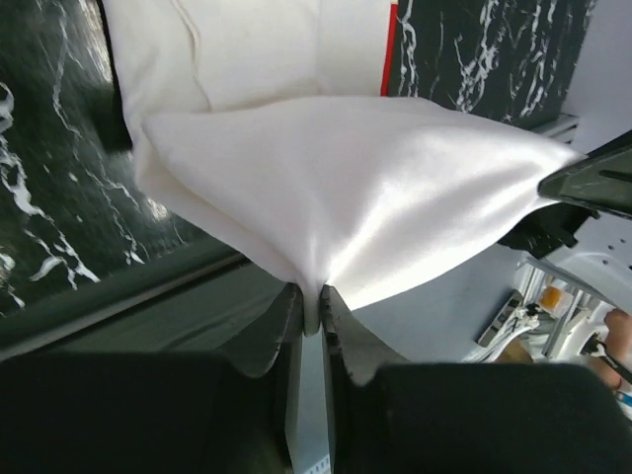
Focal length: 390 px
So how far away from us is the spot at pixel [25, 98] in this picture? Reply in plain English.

From where the picture was taken, the spot at pixel [25, 98] is about 21.8 cm away.

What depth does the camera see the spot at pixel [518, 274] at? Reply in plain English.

By my estimate, the spot at pixel [518, 274] is 85.2 cm from the camera.

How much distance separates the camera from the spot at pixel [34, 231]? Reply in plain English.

Along the camera's viewing axis, the spot at pixel [34, 231] is 25.1 cm out.

